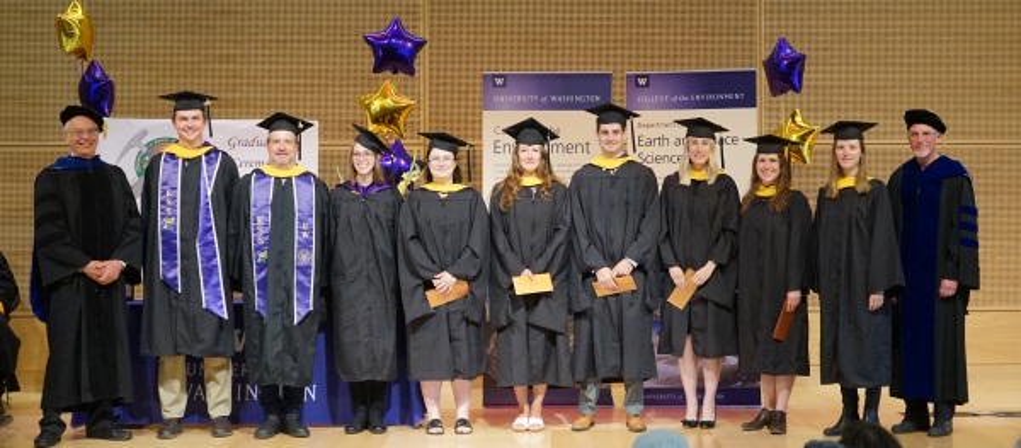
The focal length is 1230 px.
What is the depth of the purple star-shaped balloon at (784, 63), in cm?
732.4
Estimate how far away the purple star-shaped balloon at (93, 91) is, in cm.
720.7
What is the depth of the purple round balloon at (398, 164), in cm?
744.5
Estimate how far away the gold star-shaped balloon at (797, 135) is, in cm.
727.7
